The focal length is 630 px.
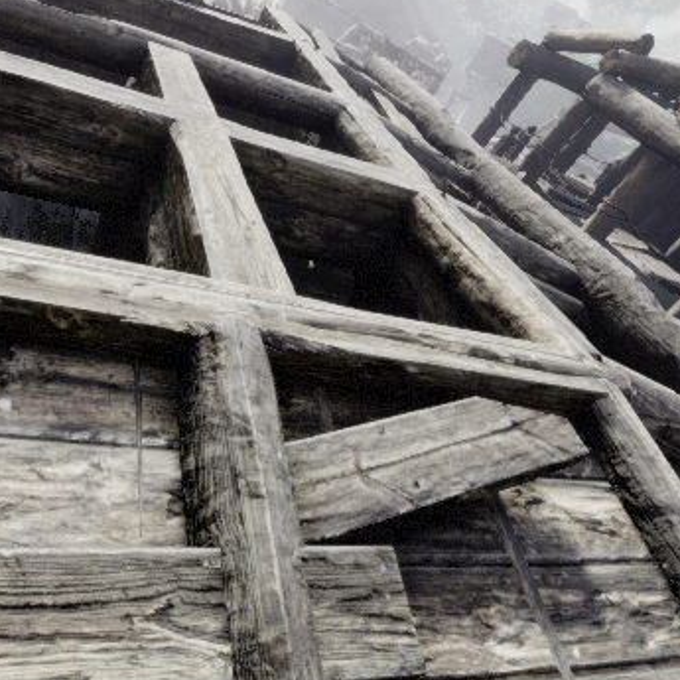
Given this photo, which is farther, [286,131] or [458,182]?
[286,131]

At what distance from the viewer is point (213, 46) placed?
8259 mm

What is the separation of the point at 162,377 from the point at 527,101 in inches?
1917

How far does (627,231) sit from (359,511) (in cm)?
1232

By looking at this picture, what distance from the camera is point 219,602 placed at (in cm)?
188

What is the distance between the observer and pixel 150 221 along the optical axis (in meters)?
4.06

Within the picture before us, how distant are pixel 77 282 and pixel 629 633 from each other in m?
2.65

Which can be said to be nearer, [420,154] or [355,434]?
[355,434]

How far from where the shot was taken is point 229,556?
1951 millimetres

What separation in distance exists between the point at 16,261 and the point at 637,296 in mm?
5405

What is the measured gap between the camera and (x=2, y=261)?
7.30 ft

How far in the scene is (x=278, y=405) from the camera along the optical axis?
266 centimetres

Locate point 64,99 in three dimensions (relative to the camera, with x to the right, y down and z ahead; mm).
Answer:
(-1854, -1612, 3996)

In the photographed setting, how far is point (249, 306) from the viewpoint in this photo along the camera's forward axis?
270cm

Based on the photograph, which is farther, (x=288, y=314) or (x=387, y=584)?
(x=288, y=314)

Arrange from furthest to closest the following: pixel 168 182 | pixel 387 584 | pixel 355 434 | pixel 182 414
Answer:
pixel 168 182
pixel 355 434
pixel 182 414
pixel 387 584

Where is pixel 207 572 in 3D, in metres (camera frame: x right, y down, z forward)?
(-0.41, 0.71, 1.91)

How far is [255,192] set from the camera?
4.85 metres

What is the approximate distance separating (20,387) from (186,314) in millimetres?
677

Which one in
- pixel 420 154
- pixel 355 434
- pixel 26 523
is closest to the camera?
pixel 26 523

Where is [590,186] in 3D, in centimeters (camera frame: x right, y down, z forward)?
(604, -381, 1610)

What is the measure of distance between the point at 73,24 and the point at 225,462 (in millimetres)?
5060

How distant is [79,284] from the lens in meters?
2.33
